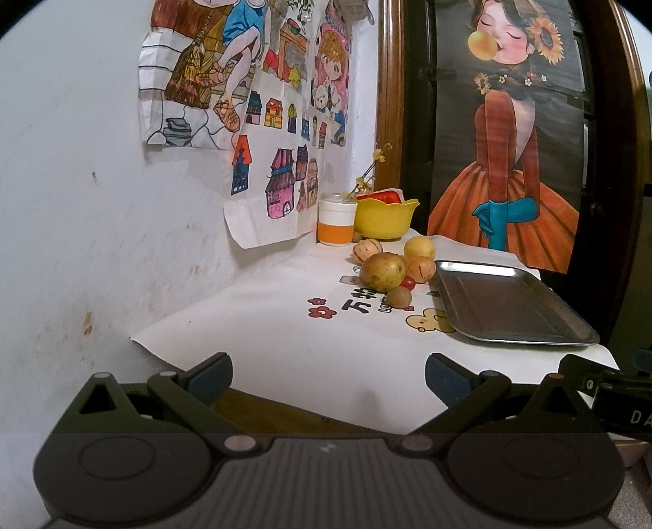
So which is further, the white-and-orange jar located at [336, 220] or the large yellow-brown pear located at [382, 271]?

The white-and-orange jar.

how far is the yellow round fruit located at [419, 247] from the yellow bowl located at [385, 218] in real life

0.176m.

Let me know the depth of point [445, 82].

0.838m.

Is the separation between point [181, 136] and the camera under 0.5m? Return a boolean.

True

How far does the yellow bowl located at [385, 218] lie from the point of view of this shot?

0.665m.

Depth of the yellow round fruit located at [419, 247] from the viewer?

0.513m.

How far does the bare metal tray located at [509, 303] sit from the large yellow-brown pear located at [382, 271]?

0.200m.

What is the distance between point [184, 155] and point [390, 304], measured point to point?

0.284m.

